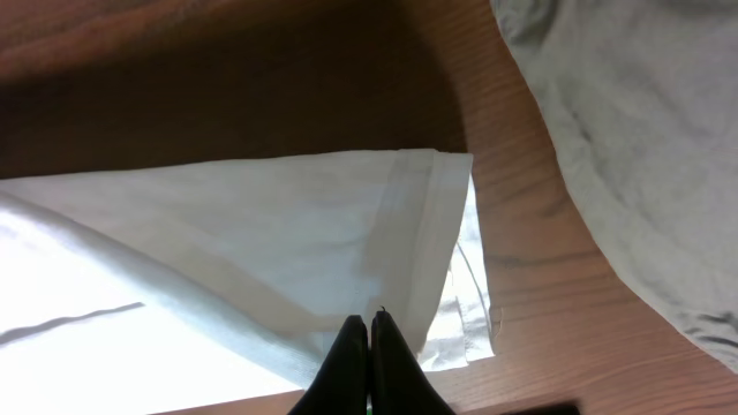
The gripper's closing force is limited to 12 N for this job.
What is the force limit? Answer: 12 N
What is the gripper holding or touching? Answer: The gripper's tips appear to be at the white cloth, but it isn't clear whether they are touching it.
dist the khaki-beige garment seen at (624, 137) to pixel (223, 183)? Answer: approx 9.2 inches
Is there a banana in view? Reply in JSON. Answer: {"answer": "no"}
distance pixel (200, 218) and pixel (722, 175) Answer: I get 12.5 inches.
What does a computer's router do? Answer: A router passes data between networks, such as a home network and the internet.
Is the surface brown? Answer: Yes, it's brown.
